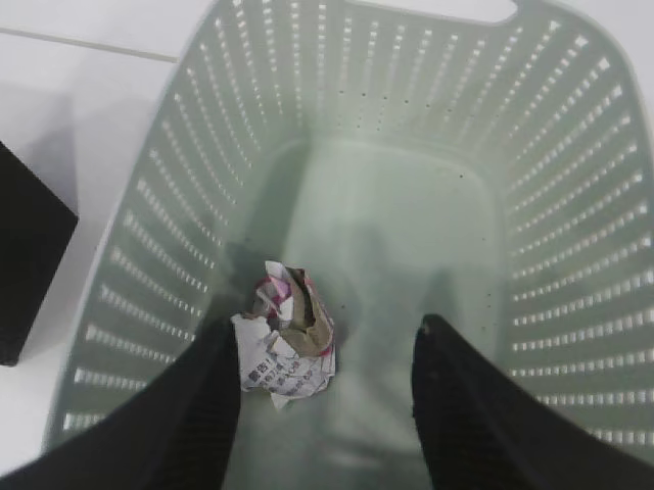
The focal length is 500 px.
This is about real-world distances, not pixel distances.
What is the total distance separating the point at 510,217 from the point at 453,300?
1.90 inches

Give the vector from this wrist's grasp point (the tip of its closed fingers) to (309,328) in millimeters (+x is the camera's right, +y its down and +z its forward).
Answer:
(-7, 15, 76)

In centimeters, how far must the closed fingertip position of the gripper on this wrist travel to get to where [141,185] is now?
7.4

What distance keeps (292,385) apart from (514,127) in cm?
14.9

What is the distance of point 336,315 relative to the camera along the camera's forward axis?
224mm

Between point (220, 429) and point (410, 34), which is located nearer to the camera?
point (220, 429)

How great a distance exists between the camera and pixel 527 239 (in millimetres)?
222

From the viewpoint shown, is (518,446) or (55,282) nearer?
(518,446)

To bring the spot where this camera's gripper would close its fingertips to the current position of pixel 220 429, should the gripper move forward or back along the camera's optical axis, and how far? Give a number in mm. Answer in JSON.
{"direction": "back", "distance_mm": 21}

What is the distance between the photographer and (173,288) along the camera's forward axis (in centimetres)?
18.5

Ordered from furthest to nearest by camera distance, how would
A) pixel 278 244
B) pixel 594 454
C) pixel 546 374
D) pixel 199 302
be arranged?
pixel 278 244 → pixel 199 302 → pixel 546 374 → pixel 594 454

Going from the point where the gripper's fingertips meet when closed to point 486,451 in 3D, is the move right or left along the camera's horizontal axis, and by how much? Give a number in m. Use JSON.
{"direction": "right", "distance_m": 0.024}

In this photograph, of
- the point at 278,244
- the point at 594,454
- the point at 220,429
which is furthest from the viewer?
the point at 278,244

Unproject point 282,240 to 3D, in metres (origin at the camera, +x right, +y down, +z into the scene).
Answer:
(-0.022, 0.007, 0.236)

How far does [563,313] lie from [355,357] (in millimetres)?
85

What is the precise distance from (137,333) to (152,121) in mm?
67

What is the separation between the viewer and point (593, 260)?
0.18 m

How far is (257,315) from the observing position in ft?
0.68

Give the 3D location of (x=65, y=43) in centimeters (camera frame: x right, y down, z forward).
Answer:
(-14.5, -10.0, 27.8)

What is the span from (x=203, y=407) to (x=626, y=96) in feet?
0.55

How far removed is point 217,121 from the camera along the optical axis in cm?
19.8

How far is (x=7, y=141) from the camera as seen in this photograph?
0.831 feet

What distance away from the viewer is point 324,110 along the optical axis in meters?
0.25

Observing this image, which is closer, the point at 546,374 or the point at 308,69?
the point at 546,374

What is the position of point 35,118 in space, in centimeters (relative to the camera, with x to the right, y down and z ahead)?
(-15.0, -5.5, 25.9)

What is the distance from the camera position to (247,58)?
0.20 meters

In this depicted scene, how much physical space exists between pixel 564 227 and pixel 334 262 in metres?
0.10
